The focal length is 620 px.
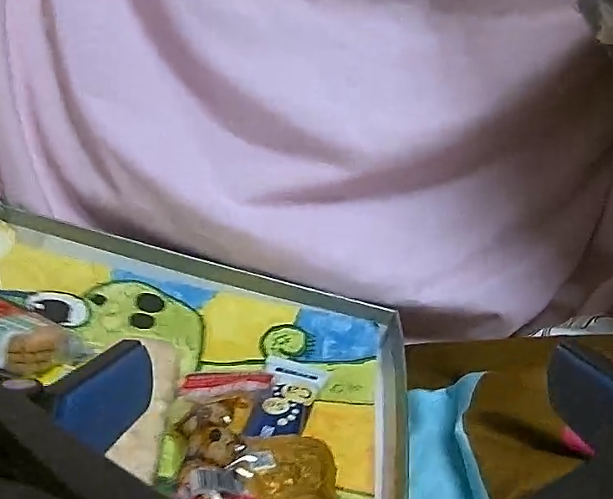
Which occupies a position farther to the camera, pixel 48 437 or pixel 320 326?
pixel 320 326

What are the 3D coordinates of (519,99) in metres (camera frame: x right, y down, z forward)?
(0.177, -0.124, 0.485)

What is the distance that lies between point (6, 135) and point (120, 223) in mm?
125

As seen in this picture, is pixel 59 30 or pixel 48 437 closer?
pixel 48 437

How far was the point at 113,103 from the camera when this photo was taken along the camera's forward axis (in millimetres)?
477

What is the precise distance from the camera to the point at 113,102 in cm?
47.8

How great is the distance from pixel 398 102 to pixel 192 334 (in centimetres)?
24.4

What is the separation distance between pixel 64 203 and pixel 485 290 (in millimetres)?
354

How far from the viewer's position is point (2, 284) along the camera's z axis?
0.438 metres

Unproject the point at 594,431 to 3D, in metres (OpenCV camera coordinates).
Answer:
(0.053, 0.035, 0.105)

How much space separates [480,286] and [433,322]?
0.048 metres

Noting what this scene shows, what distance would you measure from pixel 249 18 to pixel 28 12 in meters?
0.201

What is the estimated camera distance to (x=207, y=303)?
18.61 inches

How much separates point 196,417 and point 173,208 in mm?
188

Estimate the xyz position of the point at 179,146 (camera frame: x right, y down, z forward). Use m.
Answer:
(-0.102, -0.080, 0.483)

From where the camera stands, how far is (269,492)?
0.307 meters

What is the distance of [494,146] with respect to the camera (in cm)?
50.2

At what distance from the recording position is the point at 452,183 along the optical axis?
51.0 cm

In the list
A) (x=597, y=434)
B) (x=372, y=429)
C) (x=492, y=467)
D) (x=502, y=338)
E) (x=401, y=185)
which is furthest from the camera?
(x=401, y=185)

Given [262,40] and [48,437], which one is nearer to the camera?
[48,437]

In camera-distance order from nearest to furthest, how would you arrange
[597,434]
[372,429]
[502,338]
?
[597,434], [372,429], [502,338]

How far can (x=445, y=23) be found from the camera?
1.645 ft

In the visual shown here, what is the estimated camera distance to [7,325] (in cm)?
33.5
